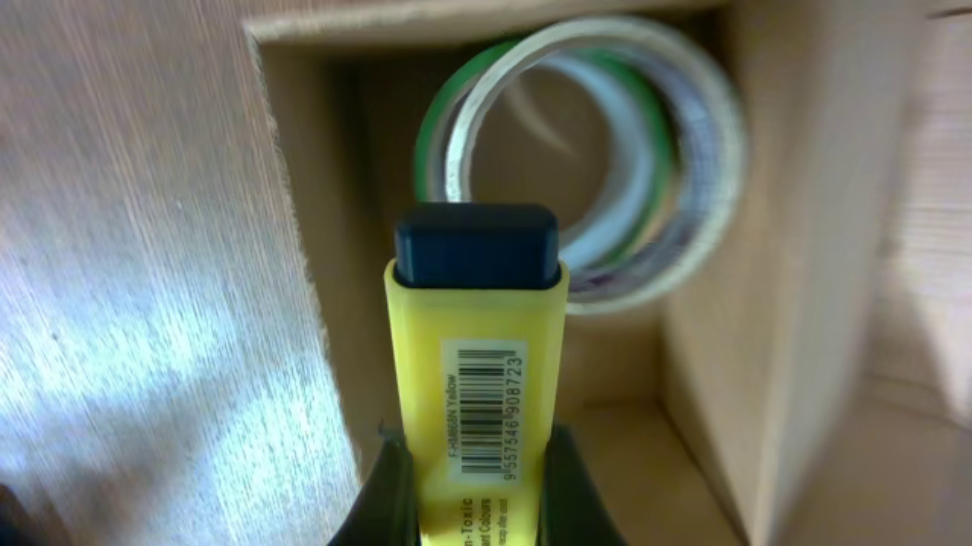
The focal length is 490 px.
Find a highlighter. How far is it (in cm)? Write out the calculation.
Position in the image: (477, 279)
Edges: (397, 374), (556, 374)
Size in pixels = 556 - 397 = 159 px
Physical size ≈ 2.3 cm
Depth = focal length * physical size / size in pixels = 490 * 2.3 / 159 = 7.1 cm
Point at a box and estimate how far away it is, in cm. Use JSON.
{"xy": [706, 376], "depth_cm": 20.9}
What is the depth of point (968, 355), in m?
0.213
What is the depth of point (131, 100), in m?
0.215
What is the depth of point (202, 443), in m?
0.279
